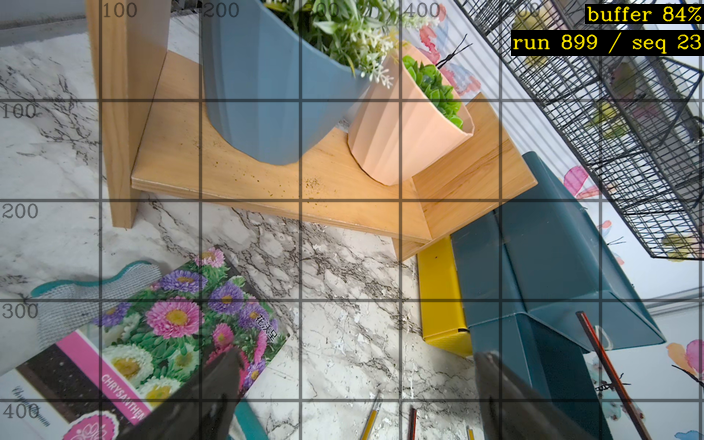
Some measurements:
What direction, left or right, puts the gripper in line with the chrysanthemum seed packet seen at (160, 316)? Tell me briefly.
From what I can see, left.
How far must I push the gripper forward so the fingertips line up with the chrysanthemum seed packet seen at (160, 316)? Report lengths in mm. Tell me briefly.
Approximately 75 millimeters.
